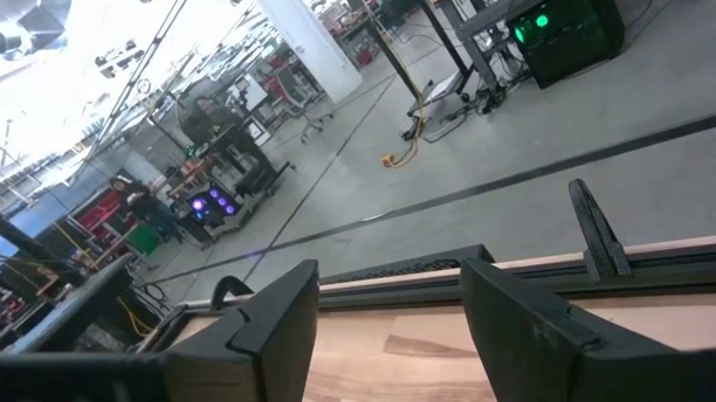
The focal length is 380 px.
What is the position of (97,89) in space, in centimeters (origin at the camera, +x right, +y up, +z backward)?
(-290.7, 124.7, -413.9)

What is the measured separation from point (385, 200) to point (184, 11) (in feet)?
12.001

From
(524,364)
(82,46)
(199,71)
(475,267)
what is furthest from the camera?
(199,71)

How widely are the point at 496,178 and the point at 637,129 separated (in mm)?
631

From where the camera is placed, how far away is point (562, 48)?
2.233 metres

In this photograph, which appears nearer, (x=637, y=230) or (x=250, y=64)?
(x=637, y=230)

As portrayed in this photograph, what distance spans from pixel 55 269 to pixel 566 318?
1660 millimetres

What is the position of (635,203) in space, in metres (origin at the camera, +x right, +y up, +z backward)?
(0.987, -0.010, -1.345)

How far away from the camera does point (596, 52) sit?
2174 millimetres

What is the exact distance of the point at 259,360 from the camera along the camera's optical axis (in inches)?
2.44

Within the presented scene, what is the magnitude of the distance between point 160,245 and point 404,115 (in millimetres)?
3364

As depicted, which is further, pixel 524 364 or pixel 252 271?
pixel 252 271

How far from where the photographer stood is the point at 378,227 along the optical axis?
2409 mm

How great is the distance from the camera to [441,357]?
304mm

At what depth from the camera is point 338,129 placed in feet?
16.244

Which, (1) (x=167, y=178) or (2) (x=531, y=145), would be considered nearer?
(2) (x=531, y=145)

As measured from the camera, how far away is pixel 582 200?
28.3 cm

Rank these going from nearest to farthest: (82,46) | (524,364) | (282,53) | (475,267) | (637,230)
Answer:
(524,364) → (475,267) → (637,230) → (82,46) → (282,53)

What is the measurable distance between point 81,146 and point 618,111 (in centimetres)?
488.6

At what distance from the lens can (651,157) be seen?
146.0cm

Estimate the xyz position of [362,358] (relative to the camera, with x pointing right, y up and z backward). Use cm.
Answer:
(0.4, -15.2, -36.2)

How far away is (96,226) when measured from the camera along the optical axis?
4.173m

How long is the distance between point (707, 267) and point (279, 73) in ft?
17.235
